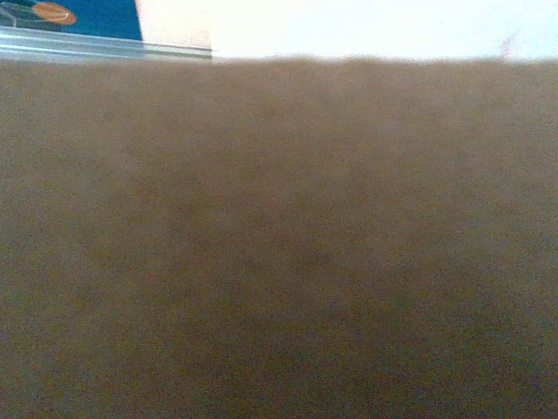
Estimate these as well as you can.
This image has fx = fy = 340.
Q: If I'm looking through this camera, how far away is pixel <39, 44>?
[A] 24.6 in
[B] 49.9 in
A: A
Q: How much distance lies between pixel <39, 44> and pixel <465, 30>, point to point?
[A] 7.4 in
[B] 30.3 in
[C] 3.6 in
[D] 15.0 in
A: B
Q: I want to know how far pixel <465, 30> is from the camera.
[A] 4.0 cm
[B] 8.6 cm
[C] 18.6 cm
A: B
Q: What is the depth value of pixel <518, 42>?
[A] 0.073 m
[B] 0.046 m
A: A
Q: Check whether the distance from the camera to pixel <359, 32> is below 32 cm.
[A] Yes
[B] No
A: A
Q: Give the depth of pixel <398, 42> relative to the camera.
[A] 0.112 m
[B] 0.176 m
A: A
